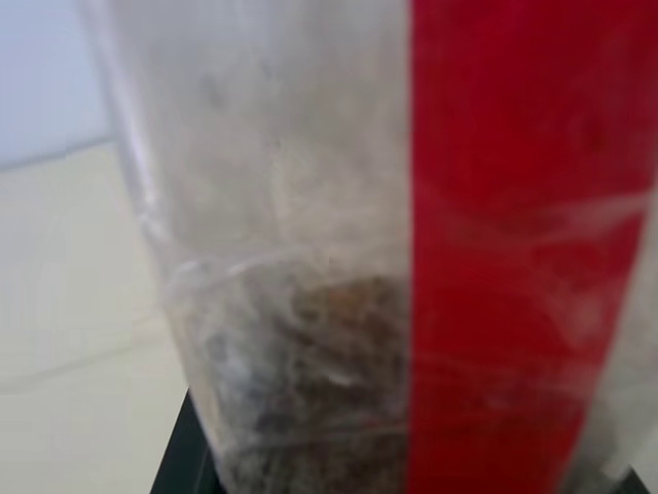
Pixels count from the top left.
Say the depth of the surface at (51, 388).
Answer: Roughly 20.4 cm.
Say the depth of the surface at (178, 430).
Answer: Roughly 6.5 cm.
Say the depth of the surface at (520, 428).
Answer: Roughly 6.7 cm.
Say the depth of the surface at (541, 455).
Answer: Roughly 6.2 cm.
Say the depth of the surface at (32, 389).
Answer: Roughly 20.7 cm.
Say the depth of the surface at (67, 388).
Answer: Roughly 20.1 cm.
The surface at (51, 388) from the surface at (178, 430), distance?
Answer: Roughly 18.6 cm.
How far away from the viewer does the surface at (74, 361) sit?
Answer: Roughly 21.5 cm.
